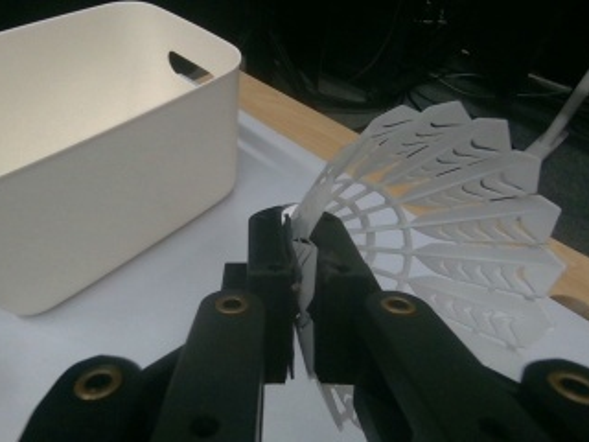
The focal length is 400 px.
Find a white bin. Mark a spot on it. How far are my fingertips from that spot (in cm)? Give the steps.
Where the fingertips would meet: pixel (283, 243), depth ≈ 11.2 cm
White bin: pixel (11, 142), depth ≈ 39.5 cm
Ahead = object depth - fingertip depth = 39.5 - 11.2 = 28.3 cm
Right of the fingertips ≈ -24.7 cm
Down from the fingertips ≈ -8.4 cm
Distance = √(ahead² + right² + down²) = √(28.3² + (-24.7)² + (-8.4)²) = 38.5 cm
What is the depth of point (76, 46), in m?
0.389
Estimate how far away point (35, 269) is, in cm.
28.5
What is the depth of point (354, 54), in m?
1.467
